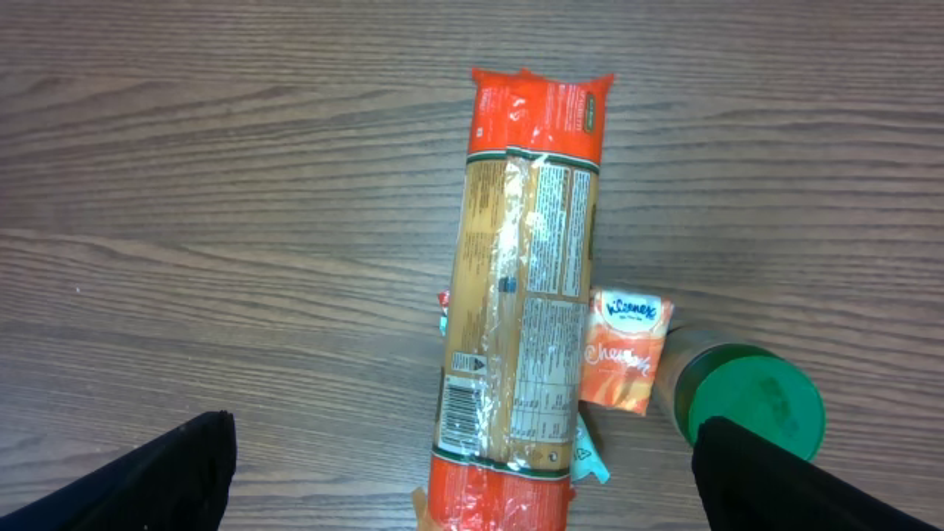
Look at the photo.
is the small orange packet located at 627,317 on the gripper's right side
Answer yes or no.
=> Yes.
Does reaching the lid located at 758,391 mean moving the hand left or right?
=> Right.
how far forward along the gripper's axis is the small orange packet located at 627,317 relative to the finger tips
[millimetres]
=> 181 millimetres.
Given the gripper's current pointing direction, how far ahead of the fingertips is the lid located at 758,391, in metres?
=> 0.115 metres.
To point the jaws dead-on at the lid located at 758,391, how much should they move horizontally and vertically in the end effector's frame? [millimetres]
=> Right 142 millimetres, then down 83 millimetres.
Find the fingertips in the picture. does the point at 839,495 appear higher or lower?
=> Lower.
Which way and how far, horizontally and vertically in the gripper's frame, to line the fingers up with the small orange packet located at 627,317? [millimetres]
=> Right 96 millimetres, then down 80 millimetres.
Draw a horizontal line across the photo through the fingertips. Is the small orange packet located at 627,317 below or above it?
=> Above.
